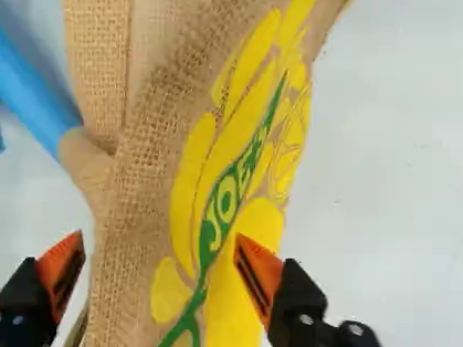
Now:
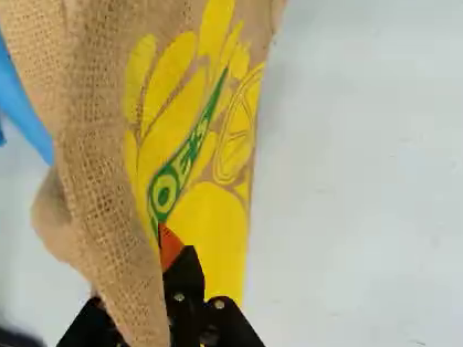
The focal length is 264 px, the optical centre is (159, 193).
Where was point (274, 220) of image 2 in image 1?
[285, 231]
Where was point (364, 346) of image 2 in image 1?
out of view
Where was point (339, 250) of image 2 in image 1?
[354, 263]
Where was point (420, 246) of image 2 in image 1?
[441, 261]
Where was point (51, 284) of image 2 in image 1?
hidden
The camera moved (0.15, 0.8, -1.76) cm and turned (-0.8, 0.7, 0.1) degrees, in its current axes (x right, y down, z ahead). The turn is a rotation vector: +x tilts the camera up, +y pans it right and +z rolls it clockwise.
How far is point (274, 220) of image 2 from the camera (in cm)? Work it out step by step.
In image 1: (285, 231)
Lens distortion: small
Corrected for the turn = (285, 231) rotated by (0.8, -0.7, -0.1) degrees = (281, 227)
Disparity in x = 281 - 274 = 7 px, too small to triangulate
Depth by eye ≈ 38.3 cm
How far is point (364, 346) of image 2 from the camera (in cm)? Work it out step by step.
In image 1: out of view, so can't triangulate
Depth by eye ≈ 38.7 cm
